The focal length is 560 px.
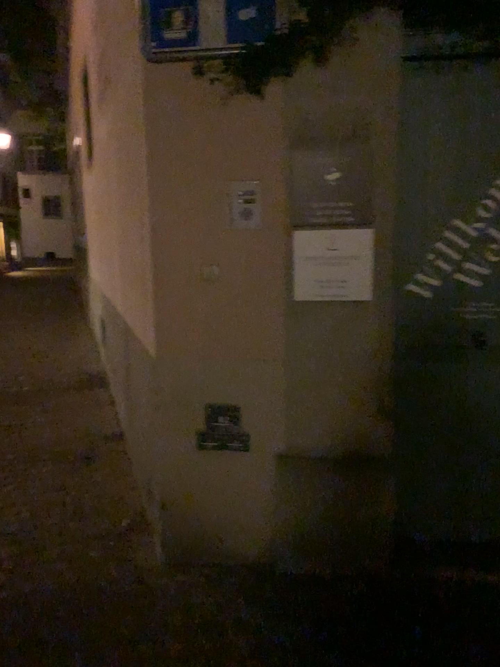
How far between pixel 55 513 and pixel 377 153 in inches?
92.5

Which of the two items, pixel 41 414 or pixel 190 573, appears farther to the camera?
pixel 41 414

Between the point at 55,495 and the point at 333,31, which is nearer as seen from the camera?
the point at 333,31

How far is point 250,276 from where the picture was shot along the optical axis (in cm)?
222

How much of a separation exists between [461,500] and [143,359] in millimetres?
1507

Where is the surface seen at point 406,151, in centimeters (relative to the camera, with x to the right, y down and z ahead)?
(63, -70, 223)

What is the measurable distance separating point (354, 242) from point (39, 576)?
6.31 ft

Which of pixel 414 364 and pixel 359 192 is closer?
pixel 359 192

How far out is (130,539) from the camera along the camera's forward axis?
2.63m

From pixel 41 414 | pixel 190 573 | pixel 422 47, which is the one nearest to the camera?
pixel 422 47

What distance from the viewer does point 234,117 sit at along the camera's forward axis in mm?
2127

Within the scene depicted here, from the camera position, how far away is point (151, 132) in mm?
2160

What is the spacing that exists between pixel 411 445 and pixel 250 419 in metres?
0.72

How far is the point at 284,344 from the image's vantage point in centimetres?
224

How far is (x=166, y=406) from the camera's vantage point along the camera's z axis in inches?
93.6

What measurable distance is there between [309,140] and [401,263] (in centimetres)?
62

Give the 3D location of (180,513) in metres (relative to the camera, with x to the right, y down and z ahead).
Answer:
(-0.30, 0.82, 2.43)

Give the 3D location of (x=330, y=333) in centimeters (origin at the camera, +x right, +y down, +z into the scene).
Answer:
(32, 3, 220)

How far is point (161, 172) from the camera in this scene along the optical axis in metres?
2.19

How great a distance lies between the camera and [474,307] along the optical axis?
2297 millimetres

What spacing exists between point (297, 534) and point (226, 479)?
366mm

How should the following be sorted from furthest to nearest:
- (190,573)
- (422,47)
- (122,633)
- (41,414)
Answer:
(41,414) > (190,573) > (422,47) > (122,633)

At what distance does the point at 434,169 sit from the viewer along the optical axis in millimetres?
2229
